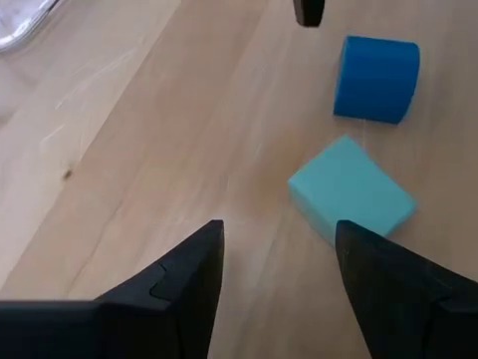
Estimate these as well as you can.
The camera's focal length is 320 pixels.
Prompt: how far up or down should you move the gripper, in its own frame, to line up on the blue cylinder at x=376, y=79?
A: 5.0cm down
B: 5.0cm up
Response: B: 5.0cm up

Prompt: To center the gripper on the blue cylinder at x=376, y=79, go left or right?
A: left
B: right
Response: B: right

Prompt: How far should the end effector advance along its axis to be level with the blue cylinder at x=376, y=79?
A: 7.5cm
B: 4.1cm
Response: B: 4.1cm

